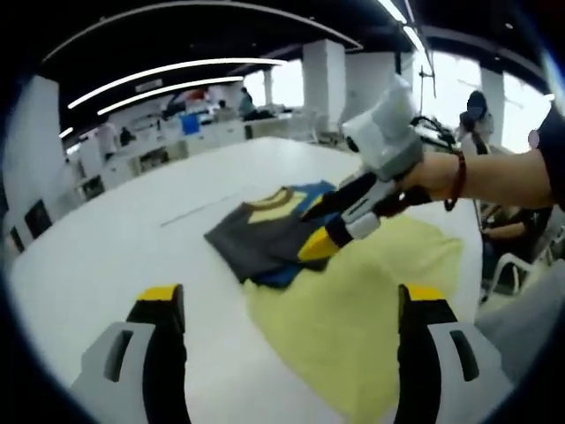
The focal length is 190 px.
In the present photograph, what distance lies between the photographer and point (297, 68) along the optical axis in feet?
13.593

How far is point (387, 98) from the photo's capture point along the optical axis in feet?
0.435

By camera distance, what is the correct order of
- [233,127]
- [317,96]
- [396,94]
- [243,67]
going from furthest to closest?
1. [243,67]
2. [317,96]
3. [233,127]
4. [396,94]

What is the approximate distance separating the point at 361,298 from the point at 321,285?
0.056 m

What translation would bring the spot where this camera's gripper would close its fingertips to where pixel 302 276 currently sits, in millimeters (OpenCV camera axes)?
(20, 44, 126)

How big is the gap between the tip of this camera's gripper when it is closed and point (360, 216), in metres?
0.087

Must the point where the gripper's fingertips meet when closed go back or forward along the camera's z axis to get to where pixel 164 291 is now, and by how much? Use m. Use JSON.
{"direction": "back", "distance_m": 0.048}

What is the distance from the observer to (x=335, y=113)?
3.859 metres

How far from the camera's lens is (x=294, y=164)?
0.654 meters

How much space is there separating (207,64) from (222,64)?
44.9cm

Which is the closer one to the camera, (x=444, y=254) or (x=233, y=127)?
(x=444, y=254)

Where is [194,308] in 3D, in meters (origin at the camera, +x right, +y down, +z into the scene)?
(-0.127, 0.134, 0.201)

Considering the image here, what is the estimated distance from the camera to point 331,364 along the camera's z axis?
0.140 meters

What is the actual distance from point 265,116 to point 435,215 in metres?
2.711

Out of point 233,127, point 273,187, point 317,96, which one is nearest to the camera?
point 273,187

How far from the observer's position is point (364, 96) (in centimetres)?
380.6

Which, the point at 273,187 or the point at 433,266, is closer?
the point at 433,266

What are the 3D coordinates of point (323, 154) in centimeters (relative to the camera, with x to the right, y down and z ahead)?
(14.3, -22.7, 76.3)

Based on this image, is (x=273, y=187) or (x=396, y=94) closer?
(x=396, y=94)

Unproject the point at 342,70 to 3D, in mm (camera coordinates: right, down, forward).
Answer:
(1282, -3313, 3499)

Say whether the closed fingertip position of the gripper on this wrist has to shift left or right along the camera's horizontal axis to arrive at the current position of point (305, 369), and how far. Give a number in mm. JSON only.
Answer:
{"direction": "right", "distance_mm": 19}

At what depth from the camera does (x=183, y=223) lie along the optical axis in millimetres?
371

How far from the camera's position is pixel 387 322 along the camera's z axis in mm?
172

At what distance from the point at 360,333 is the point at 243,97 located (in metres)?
5.302

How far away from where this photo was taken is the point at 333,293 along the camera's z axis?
0.221 metres

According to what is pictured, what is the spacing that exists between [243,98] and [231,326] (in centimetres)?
522.0

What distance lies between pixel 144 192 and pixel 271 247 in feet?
1.936
